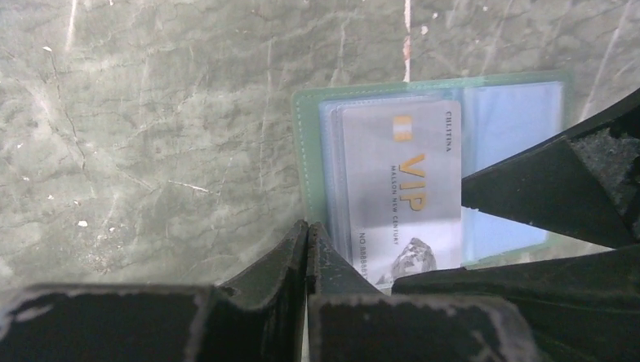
Question: distance camera the spot at <192, 160>
Answer: Roughly 0.153 m

Question: distance camera the spot at <454, 167>
Answer: Roughly 0.167 m

Question: distance camera the spot at <335, 188>
Answer: Roughly 0.166 m

